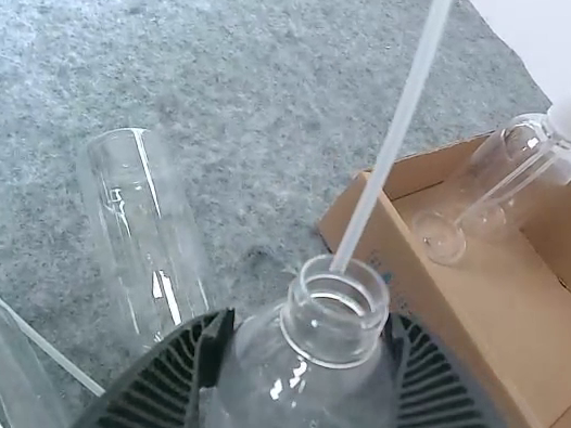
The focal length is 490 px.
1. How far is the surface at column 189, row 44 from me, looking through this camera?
12.3 in
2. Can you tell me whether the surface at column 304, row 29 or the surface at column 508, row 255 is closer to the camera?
the surface at column 508, row 255
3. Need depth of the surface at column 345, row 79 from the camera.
13.9 in
